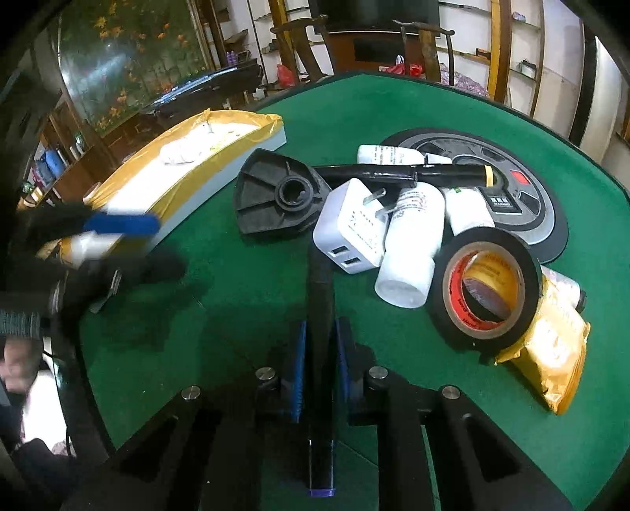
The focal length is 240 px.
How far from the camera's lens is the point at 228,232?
0.209 m

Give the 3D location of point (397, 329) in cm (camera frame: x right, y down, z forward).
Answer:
(5.1, 3.8, 13.8)

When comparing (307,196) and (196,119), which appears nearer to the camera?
(307,196)

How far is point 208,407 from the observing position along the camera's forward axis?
0.210 ft

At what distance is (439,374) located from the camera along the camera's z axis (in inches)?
4.62

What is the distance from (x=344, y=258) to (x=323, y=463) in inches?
4.39

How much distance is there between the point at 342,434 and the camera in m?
0.104

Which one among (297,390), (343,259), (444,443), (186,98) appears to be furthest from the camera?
(186,98)

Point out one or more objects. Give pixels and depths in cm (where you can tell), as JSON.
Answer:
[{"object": "black rod", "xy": [320, 299], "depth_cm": 12.9}, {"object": "tape roll", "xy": [486, 286]}]

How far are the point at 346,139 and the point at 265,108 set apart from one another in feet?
0.823

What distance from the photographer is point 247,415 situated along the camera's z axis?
59 mm

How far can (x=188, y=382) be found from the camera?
0.135m

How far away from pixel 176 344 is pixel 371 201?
17.1cm

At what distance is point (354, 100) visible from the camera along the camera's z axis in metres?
0.385

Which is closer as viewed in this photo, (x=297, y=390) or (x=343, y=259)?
(x=297, y=390)

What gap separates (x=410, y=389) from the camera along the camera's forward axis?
0.068 m

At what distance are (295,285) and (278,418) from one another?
10.7cm

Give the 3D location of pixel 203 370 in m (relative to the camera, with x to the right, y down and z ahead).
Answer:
(-0.075, 0.070, 0.140)
